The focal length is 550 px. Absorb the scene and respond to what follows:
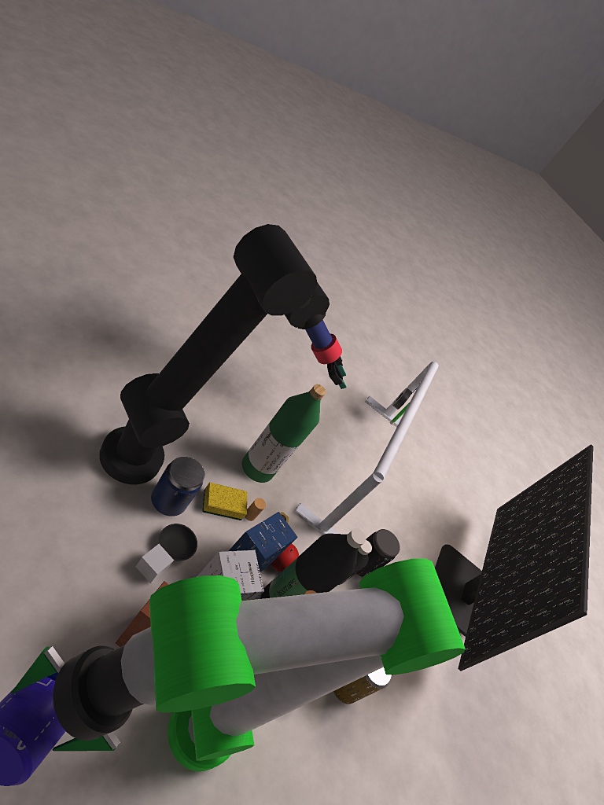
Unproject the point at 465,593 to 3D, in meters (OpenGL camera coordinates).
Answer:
(0.418, -0.489, -1.408)

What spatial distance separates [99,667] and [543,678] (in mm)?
1243

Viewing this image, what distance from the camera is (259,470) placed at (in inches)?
51.34

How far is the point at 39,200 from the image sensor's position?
5.220 ft

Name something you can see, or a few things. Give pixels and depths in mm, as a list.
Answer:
- jar (27, 730): 566 mm
- bowl (178, 542): 1132 mm

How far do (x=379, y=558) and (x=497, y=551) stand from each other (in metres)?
0.356

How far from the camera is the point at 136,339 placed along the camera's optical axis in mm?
1436

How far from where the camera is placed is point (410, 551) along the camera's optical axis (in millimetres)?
1438

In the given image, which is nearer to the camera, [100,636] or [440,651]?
[440,651]

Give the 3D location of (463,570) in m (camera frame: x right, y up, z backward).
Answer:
(0.434, -0.451, -1.474)

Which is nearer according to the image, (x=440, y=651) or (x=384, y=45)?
(x=440, y=651)

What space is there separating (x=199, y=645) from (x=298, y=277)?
567 mm

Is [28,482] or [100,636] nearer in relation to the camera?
[100,636]

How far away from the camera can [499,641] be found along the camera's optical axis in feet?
3.642

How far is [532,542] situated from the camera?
127.5cm

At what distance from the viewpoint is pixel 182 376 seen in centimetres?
99.7

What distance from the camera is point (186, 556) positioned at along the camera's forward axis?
110.9cm

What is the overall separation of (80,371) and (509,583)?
1.095 m
